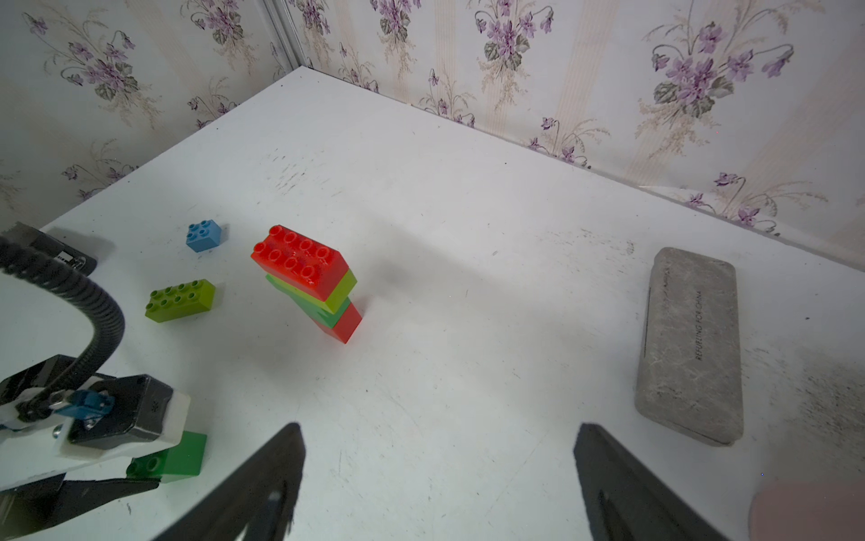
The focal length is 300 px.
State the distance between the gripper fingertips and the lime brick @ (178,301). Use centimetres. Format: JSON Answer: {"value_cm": 40.4}
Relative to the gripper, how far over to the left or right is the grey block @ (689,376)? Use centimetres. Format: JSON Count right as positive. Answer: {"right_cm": 20.7}
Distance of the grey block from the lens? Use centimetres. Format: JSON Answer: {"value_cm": 25.0}
